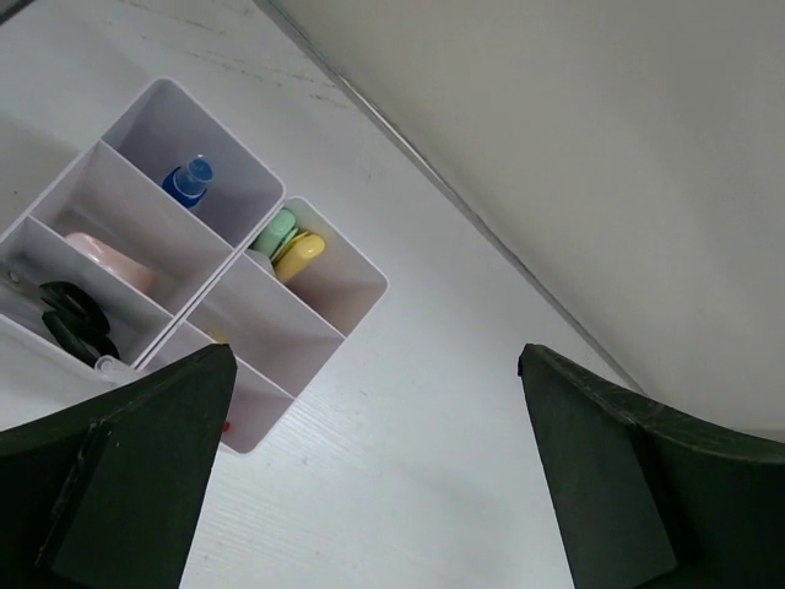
If you flipped this picture across its horizontal axis, on which side of the yellow highlighter near (307, 246) would the blue-capped bottle near (187, 183) be: left or right?
Answer: left
Seen from in front of a backlit sign showing this photo, does the blue-capped bottle near (187, 183) appear to the right or left of the yellow highlighter near (307, 246)?
Answer: left
